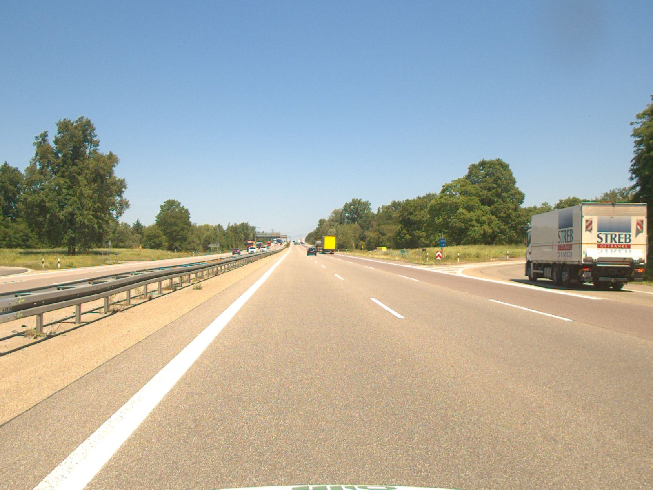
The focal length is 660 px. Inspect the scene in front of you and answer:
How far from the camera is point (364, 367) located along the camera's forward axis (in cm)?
860

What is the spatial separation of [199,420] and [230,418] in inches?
11.0

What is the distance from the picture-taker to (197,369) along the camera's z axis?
8.19 metres

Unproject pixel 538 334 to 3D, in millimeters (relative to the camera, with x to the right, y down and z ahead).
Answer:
(3982, 1594, 12496)

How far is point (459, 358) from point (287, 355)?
2455 millimetres

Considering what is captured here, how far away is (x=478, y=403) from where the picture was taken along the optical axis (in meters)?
6.80

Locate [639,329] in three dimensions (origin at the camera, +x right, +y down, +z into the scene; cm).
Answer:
(630, 162, 1345)

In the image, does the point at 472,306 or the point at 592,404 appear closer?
the point at 592,404

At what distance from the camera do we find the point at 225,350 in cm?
986

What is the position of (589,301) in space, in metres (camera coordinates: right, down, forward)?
(8.21, 1.68, 20.80)

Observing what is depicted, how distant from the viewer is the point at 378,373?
8.22 m

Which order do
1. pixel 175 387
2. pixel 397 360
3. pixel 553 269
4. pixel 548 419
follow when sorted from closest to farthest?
pixel 548 419 → pixel 175 387 → pixel 397 360 → pixel 553 269

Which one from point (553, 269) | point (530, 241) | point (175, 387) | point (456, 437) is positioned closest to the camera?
point (456, 437)

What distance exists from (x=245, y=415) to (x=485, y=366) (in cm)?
400

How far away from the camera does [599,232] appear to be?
2618 cm

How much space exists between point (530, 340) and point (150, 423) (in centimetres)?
766

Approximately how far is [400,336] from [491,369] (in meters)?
3.06

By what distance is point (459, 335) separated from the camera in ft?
39.4

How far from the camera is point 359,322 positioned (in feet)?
45.4

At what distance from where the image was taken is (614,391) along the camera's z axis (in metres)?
7.47

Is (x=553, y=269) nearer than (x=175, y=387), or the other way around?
(x=175, y=387)

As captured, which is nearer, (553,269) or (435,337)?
(435,337)

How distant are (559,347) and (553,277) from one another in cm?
2133
